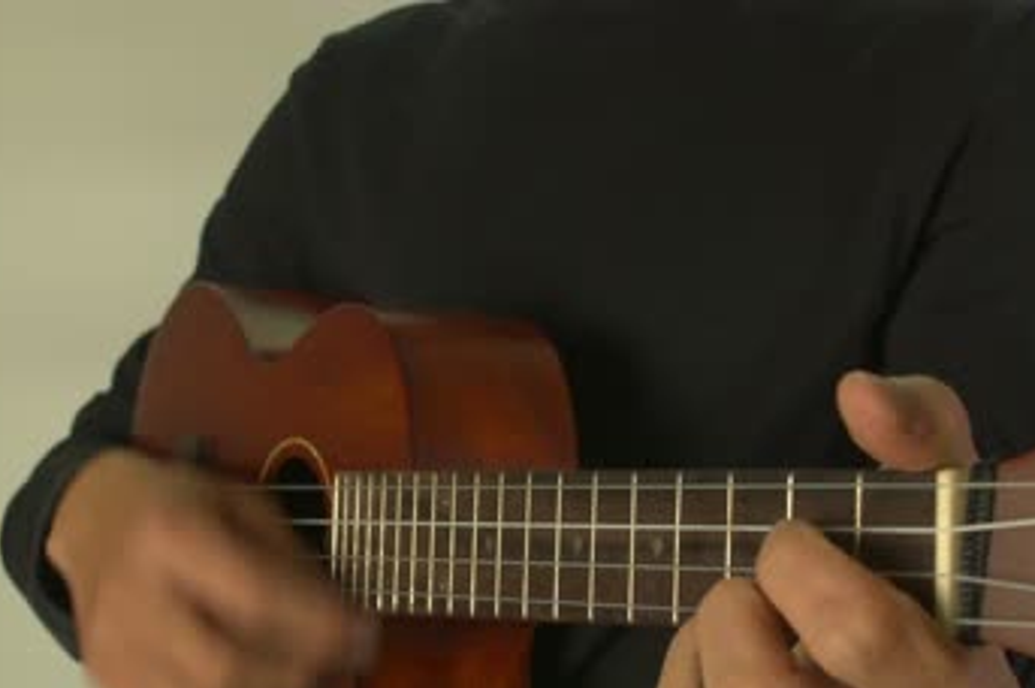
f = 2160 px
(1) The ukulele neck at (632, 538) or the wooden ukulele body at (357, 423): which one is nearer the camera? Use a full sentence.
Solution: Looking at the ukulele neck at (632, 538) and the wooden ukulele body at (357, 423), the camera sits closer to the ukulele neck.
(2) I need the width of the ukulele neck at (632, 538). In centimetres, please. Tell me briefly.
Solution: In reality, the ukulele neck at (632, 538) is 4.9 cm wide.
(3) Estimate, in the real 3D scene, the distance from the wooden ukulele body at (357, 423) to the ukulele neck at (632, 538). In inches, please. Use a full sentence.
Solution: The real-world distance between the wooden ukulele body at (357, 423) and the ukulele neck at (632, 538) is approximately 7.3 in.
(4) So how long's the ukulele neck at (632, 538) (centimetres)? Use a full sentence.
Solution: In real life, the ukulele neck at (632, 538) is about 21.1 cm long.
